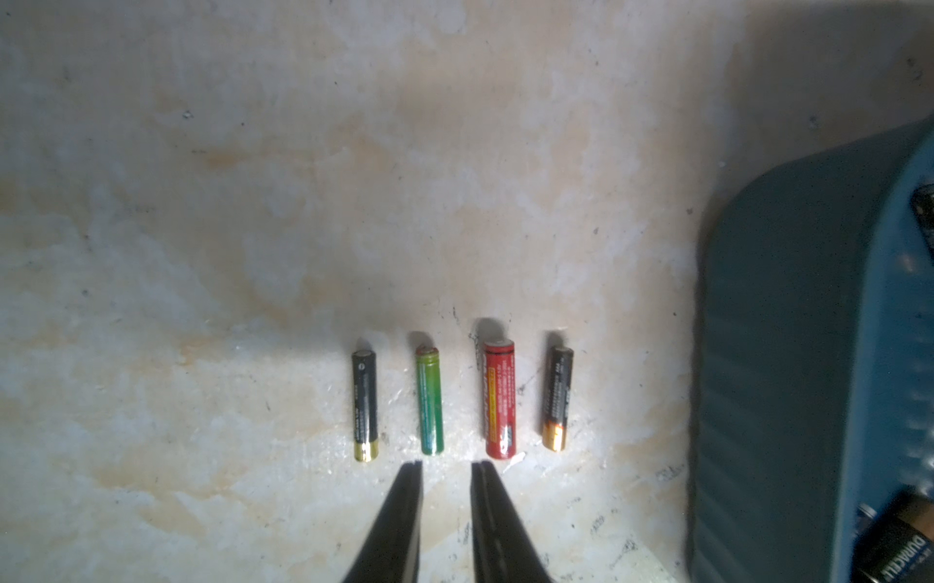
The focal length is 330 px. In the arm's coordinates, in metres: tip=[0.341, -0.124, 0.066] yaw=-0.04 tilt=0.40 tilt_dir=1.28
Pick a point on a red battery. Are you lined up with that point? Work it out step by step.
Red battery: at (501, 349)
Spot straight below the gripper: (444, 408)
Gap right in the image ~ 0.023 m
Gap up in the image ~ 0.025 m
Image right, in the arm's axes = (cos(yaw), sin(yaw)) = (cos(-0.04), sin(-0.04)) = (0.999, -0.040)
Image up, in the arm's axes = (-sin(yaw), cos(yaw)) = (0.040, 0.999)
Move = gap right * image right + gap up * image up = 0.023 * (0.999, -0.040) + 0.025 * (0.040, 0.999) = (0.024, 0.024) m
Goal = tip + move = (0.341, -0.124) + (0.024, 0.024) = (0.365, -0.100) m
Distance to move = sqrt(0.024**2 + 0.024**2) = 0.034 m
Lined up (within 0.02 m)? 0.034 >= 0.02, so no
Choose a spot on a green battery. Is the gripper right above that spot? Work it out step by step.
Green battery: at (426, 355)
Spot straight below the gripper: (444, 408)
Gap right in the image ~ -0.007 m
Gap up in the image ~ 0.023 m
Image right, in the arm's axes = (cos(yaw), sin(yaw)) = (cos(-0.04), sin(-0.04)) = (0.999, -0.040)
Image up, in the arm's axes = (-sin(yaw), cos(yaw)) = (0.040, 0.999)
Move = gap right * image right + gap up * image up = -0.007 * (0.999, -0.040) + 0.023 * (0.040, 0.999) = (-0.006, 0.023) m
Goal = tip + move = (0.341, -0.124) + (-0.006, 0.023) = (0.335, -0.101) m
Distance to move = sqrt((-0.006)**2 + 0.023**2) = 0.024 m
Lined up (within 0.02 m)? 0.024 >= 0.02, so no
